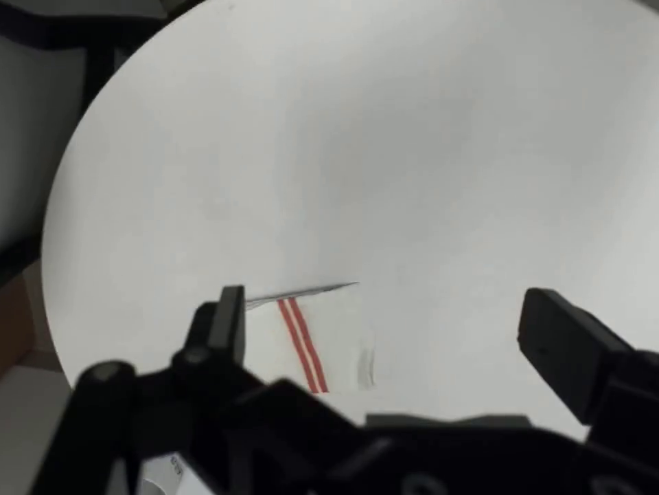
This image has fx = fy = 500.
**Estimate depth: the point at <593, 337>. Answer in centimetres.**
Around 13.4 cm.

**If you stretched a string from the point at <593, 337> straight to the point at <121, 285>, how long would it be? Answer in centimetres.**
62.6 cm or so.

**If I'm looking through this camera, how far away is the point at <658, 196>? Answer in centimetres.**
52.9 cm.

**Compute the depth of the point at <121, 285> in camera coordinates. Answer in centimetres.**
The point at <121, 285> sits about 65.6 cm away.

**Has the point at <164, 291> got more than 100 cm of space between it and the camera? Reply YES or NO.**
NO

